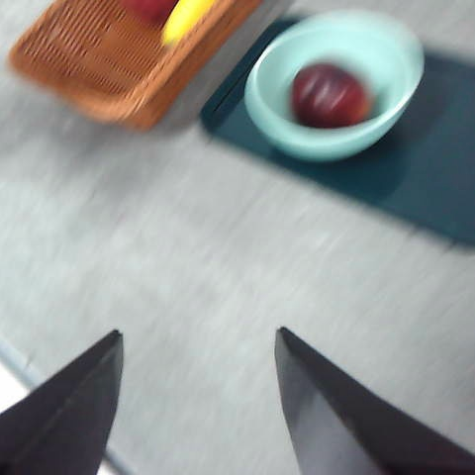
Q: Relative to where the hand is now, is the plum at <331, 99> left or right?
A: Right
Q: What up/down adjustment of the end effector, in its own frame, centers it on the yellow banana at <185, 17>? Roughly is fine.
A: Up 11 cm
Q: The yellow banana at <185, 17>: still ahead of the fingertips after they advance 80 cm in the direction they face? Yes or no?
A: No
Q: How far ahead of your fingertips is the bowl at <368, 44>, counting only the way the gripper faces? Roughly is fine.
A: 28 cm
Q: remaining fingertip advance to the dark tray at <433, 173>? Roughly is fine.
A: 22 cm
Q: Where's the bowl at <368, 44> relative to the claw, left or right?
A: Right
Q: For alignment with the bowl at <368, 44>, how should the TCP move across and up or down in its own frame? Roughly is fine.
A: Right 13 cm; up 9 cm
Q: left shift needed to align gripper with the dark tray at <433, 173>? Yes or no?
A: No
